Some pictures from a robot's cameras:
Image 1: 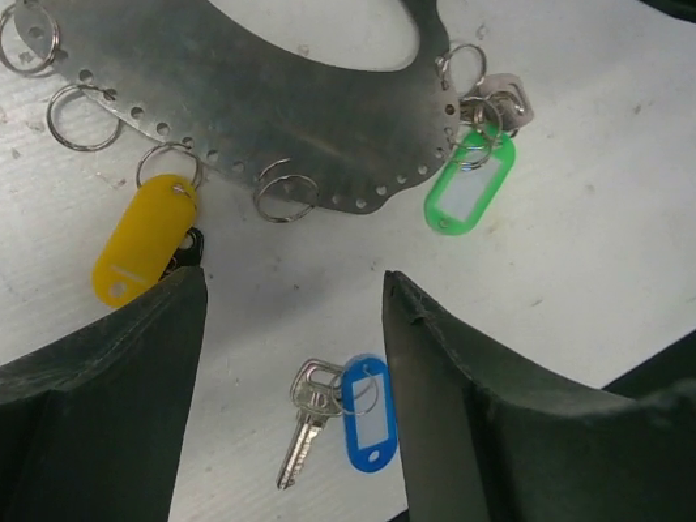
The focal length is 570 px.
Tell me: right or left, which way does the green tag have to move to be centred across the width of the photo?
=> Left.
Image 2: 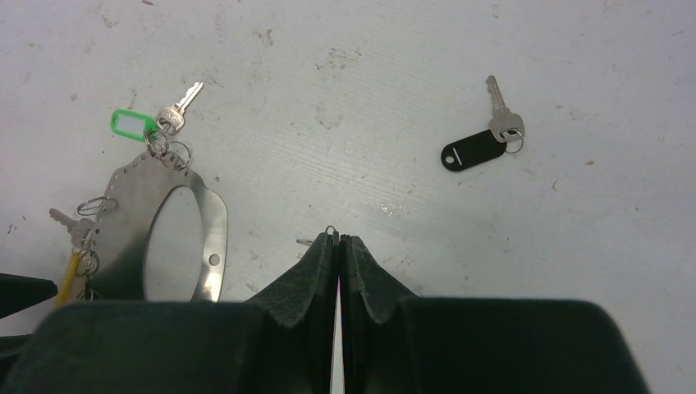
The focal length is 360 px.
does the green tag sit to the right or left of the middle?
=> Left.
